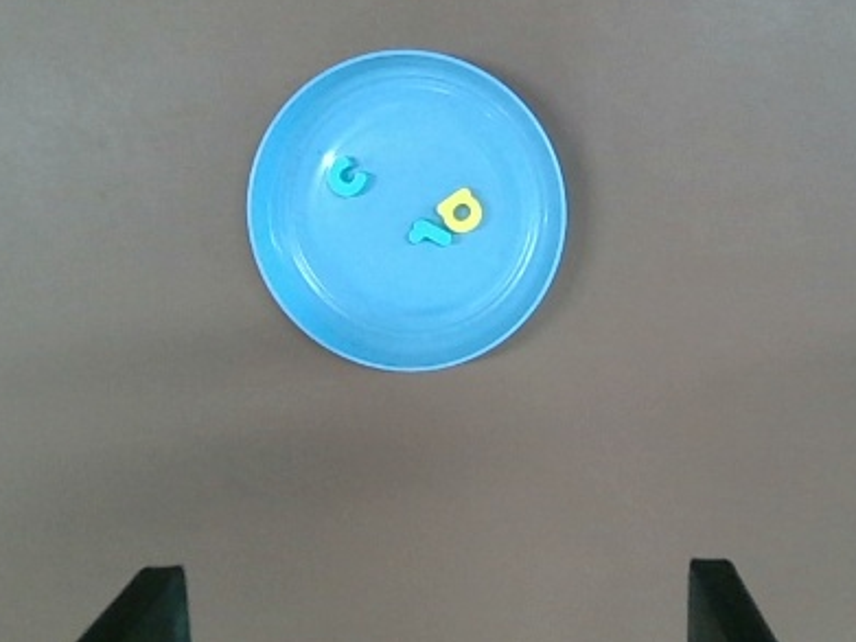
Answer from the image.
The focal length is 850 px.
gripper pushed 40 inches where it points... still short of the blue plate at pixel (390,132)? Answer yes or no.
no
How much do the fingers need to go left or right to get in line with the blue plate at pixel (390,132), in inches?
2.2 left
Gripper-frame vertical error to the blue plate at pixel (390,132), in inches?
4.3 up
